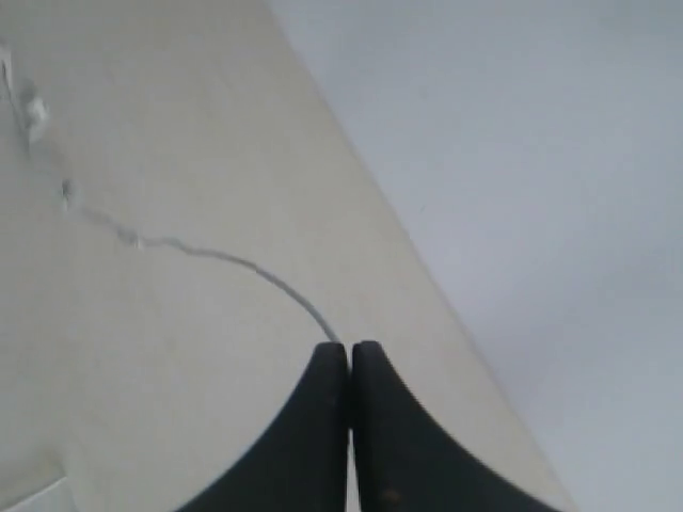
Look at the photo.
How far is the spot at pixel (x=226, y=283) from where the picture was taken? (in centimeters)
About 46.5 centimeters.
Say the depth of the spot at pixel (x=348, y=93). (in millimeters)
About 566 millimeters.
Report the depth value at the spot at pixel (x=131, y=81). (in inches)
About 19.7 inches.
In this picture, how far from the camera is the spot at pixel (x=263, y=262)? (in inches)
About 19.2 inches.
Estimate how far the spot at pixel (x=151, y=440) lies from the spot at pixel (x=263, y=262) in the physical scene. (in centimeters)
About 17.2 centimeters.
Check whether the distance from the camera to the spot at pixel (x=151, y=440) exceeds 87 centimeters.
No.
